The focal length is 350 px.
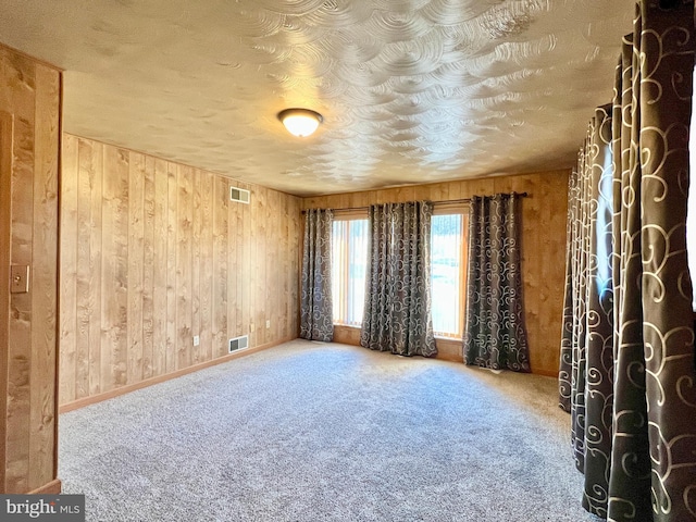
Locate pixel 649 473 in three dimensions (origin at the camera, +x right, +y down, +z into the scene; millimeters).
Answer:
(1178, 830, 1365)

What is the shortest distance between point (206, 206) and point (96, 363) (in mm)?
1904

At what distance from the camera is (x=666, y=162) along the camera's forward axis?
117 cm

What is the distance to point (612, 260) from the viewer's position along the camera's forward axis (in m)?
1.60

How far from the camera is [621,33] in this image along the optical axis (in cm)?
151

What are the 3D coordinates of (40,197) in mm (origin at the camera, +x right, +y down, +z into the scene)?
(-1594, -330, 1814)

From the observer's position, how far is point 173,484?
1.96 m

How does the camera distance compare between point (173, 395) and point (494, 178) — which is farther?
point (494, 178)

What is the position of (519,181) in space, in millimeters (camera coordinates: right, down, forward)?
(1967, -918, 4016)

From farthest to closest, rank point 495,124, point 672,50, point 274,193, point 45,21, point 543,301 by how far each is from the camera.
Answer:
point 274,193, point 543,301, point 495,124, point 45,21, point 672,50

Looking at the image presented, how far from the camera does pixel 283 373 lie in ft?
12.6

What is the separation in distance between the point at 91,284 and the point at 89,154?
1111 mm

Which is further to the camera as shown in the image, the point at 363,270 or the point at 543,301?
the point at 363,270

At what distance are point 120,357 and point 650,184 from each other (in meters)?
3.93

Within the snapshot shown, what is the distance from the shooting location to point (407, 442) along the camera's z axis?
96.9 inches

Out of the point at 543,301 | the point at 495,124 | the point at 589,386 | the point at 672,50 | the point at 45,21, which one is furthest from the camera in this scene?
the point at 543,301

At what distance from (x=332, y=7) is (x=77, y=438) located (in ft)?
10.1

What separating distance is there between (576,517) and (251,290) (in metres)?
3.92

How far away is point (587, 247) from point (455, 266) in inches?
90.7

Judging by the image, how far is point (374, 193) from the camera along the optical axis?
4.91 meters

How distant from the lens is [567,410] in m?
2.96

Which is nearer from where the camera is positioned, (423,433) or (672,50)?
(672,50)

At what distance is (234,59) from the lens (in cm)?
176
